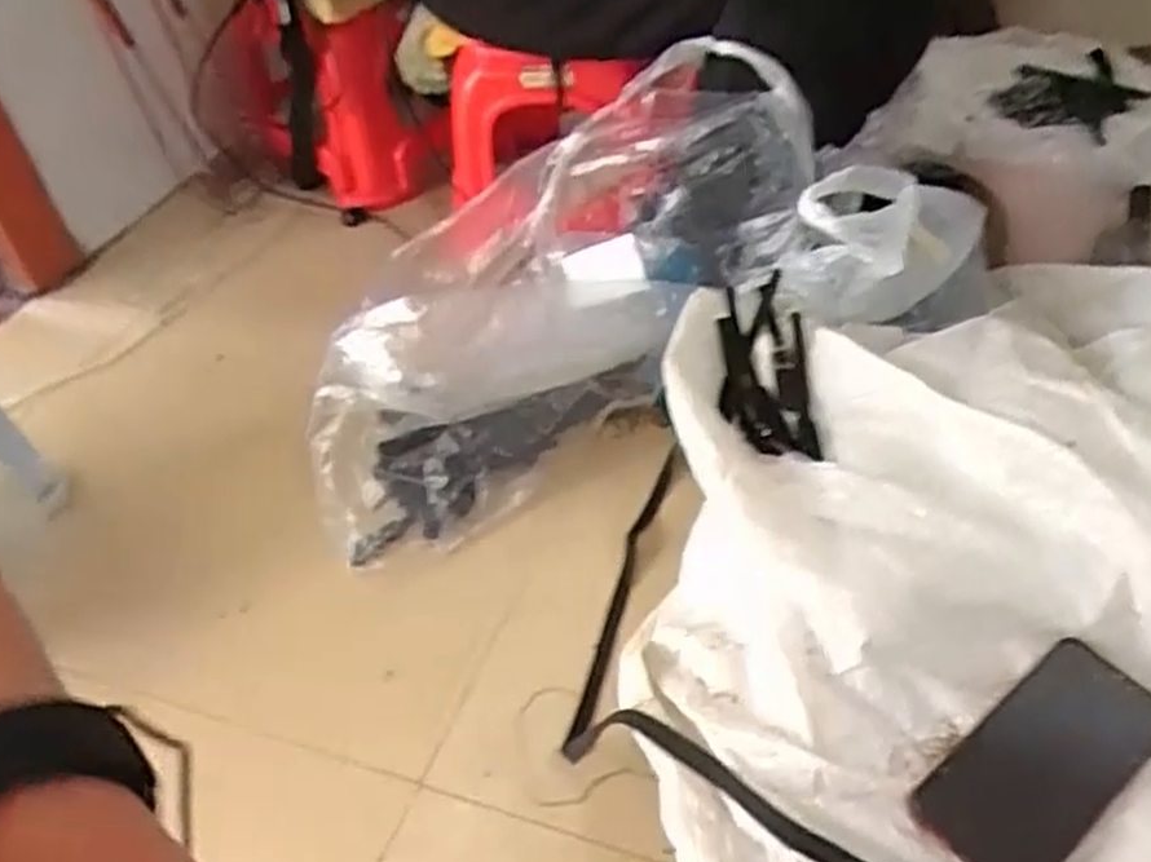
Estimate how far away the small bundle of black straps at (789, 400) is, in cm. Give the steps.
Edges: (777, 271), (806, 458)
Physical size ~ 15.5 cm
Apparent size = sqrt((806 - 777)**2 + (458 - 271)**2) = 189 px
Focal length ~ 1000 px
Distance from the camera = focal length * physical size / apparent size = 1000 * 15.5 / 189 = 82.0 cm
